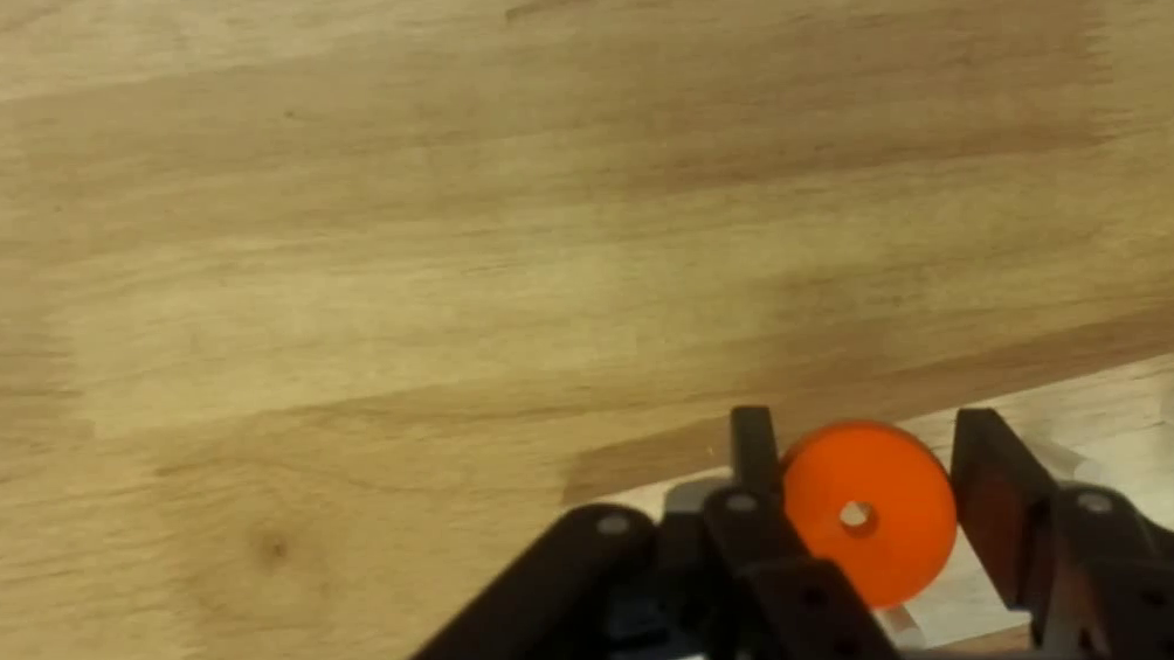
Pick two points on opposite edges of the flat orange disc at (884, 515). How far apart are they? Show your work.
Actual span ≈ 3.7 cm
Opposite edges: (806, 437), (940, 571)
Span in pixels = √((940 − 806)² + (571 − 437)²) = 190 px
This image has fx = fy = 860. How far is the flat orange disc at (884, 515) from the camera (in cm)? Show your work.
Distance = focal length × actual span ÷ span in pixels = 860 × 3.7 ÷ 190 = 16.7 cm
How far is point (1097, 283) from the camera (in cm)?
20.4
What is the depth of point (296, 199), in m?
0.195
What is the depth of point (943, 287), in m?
0.203
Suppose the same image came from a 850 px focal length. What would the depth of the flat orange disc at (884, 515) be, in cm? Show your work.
Distance = focal length × actual span ÷ span in pixels = 850 × 3.7 ÷ 190 = 16.6 cm
